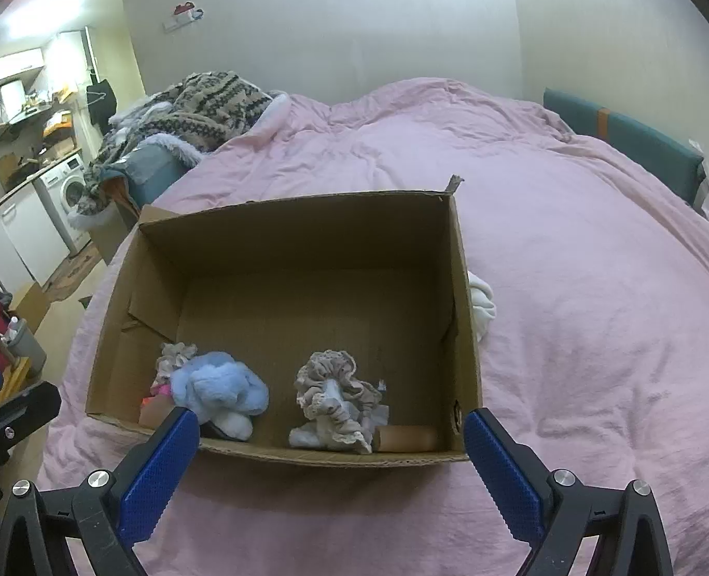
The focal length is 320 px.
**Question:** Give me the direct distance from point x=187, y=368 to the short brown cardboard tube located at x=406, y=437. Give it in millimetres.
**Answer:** 185

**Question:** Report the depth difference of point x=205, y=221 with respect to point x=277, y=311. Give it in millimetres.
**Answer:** -53

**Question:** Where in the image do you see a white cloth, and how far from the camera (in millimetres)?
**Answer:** x=482, y=303, 295 millimetres

